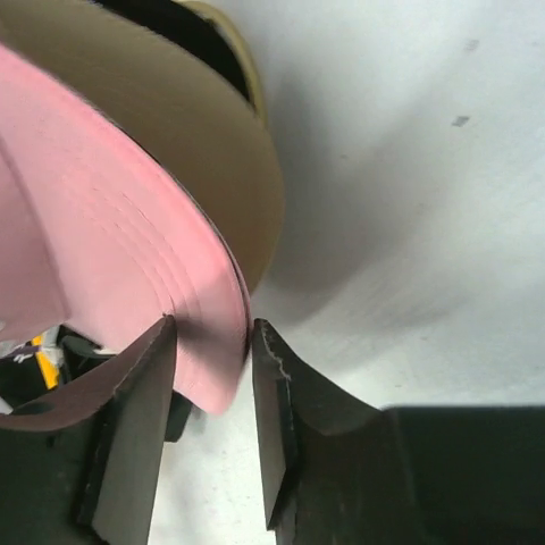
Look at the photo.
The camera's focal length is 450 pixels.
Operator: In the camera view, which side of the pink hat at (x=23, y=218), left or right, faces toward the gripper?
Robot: right
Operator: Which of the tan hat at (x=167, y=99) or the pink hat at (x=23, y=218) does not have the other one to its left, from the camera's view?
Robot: the pink hat
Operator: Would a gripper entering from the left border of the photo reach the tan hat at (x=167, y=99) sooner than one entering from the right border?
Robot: yes
